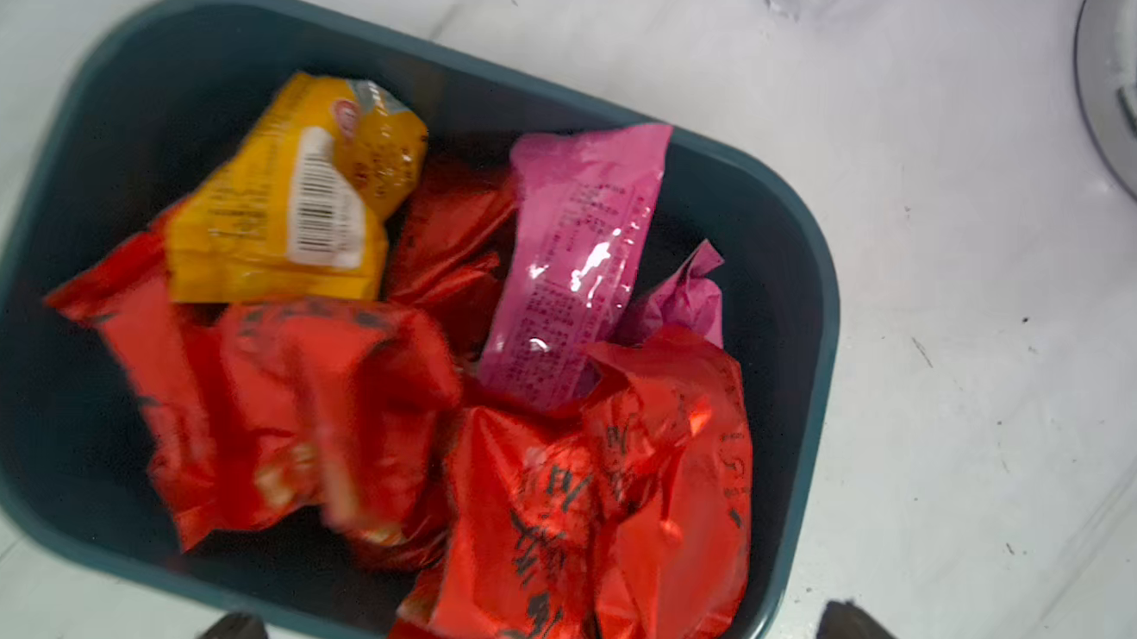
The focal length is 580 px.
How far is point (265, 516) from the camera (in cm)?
16.1
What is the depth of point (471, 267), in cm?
18.8
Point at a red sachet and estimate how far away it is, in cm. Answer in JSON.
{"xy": [666, 424], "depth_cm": 14.7}
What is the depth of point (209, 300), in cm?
16.1
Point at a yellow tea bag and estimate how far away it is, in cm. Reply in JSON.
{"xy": [276, 230], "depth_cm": 15.7}
